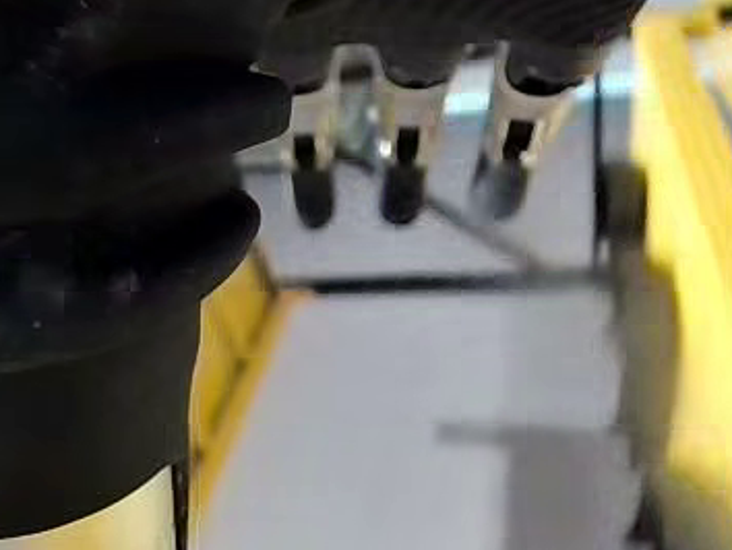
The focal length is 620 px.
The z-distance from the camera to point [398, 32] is 9.3 centimetres.
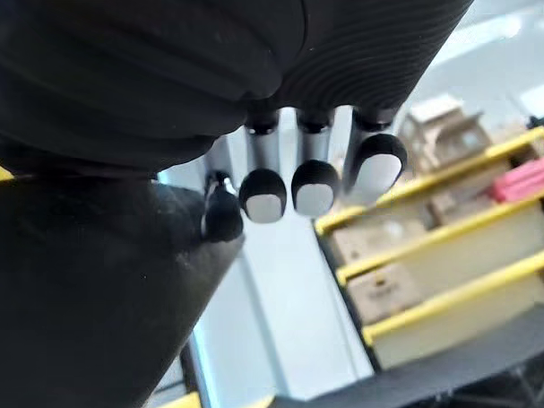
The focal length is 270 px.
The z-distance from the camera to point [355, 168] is 11.7 centimetres.
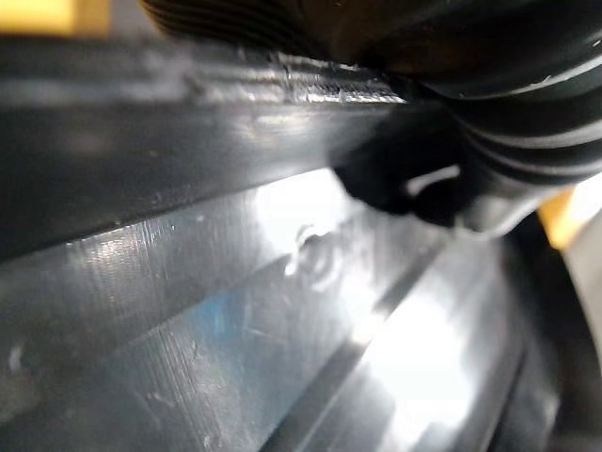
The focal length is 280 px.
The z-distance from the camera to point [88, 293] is 5.4 centimetres.
